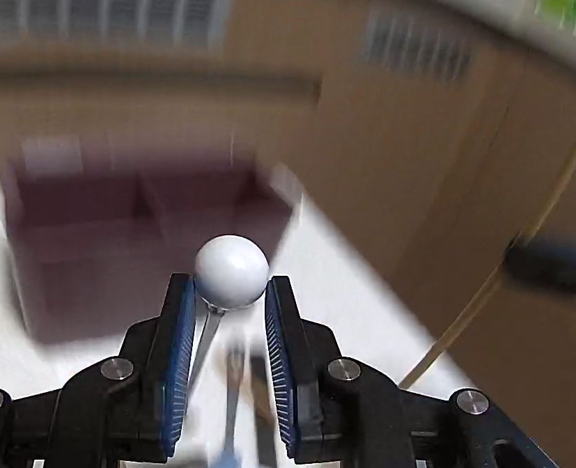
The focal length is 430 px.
Estimate the camera's range to the spot at pixel column 88, row 80. Answer in centimetres. Answer: The camera is 36.0 centimetres from the spot at pixel column 88, row 80.
How far is the spot at pixel column 17, row 29 located from the spot at pixel column 88, row 80, in centimetres? Answer: Close to 9.0 centimetres.
Report the depth value at the spot at pixel column 481, row 407. Answer in centimetres. Answer: Around 7.4 centimetres.
Given the spot at pixel column 17, row 29 and the spot at pixel column 290, row 107, return the one farther from the camera. Answer: The more distant is the spot at pixel column 290, row 107.
Range to the spot at pixel column 155, row 457, in centimetres? Answer: 7.2 centimetres or so.
For this image, determine the depth of the spot at pixel column 243, row 466. Answer in centimetres. Answer: About 24.3 centimetres.
Estimate depth: the spot at pixel column 388, row 27. Answer in centimetres. Answer: 51.6 centimetres or so.
